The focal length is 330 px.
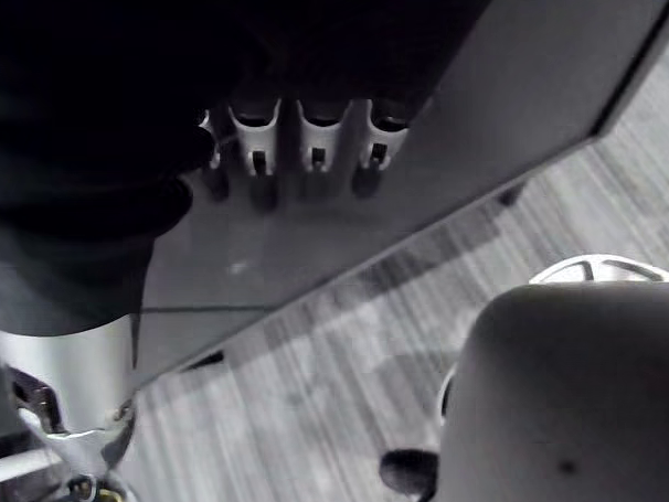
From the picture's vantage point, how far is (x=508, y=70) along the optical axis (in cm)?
13.2

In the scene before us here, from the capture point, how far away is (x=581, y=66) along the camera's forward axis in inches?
6.03

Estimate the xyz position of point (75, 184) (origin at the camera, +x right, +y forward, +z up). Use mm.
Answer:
(-57, 73, 15)

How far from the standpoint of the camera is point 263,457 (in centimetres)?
68.6

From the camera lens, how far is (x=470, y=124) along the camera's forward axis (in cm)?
16.1

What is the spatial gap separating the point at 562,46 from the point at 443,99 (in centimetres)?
5.3

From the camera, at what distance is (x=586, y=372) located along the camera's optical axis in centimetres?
8.4

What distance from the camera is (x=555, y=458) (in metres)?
0.109

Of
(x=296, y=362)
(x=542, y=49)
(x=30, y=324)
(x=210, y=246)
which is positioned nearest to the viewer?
(x=30, y=324)

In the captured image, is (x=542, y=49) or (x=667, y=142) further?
(x=667, y=142)

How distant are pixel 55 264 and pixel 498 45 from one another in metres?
0.151

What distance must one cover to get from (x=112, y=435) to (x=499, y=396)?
160 millimetres

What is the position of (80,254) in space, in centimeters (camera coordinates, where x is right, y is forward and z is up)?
(-6.6, 8.4, -0.1)

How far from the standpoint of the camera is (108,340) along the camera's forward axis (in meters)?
0.117

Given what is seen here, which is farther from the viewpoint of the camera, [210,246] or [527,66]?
[210,246]

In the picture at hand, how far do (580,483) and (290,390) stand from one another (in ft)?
2.098

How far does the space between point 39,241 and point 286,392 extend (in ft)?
2.215

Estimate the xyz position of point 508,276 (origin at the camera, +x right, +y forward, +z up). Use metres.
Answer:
(0.282, 0.550, -0.041)

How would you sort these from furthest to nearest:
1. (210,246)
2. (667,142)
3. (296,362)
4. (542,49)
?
1. (296,362)
2. (667,142)
3. (210,246)
4. (542,49)

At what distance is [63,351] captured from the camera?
107 millimetres

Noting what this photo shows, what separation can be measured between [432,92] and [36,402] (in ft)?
0.570

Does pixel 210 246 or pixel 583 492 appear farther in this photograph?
pixel 210 246

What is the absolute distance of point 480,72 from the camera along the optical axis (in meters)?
0.124
